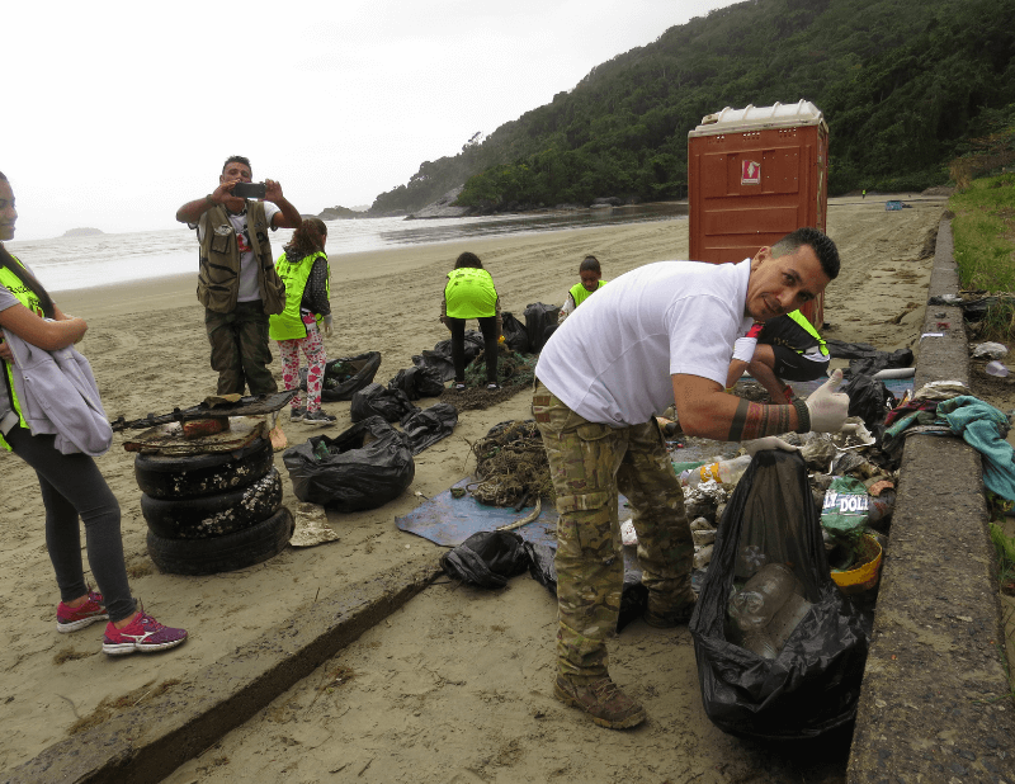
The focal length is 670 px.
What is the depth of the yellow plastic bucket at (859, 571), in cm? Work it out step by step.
Edge pixels: (881, 545), (840, 590)
True size ~ 23.2 cm
Apparent size = sqrt((881 - 840)**2 + (590 - 545)**2) = 61 px
Depth = focal length * true size / apparent size = 670 * 23.2 / 61 = 254.8 cm
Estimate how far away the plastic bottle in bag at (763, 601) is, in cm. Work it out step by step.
Edge pixels: (789, 567), (737, 626)
True size ~ 26.7 cm
Apparent size = sqrt((789 - 737)**2 + (626 - 567)**2) = 79 px
Depth = focal length * true size / apparent size = 670 * 26.7 / 79 = 226.4 cm
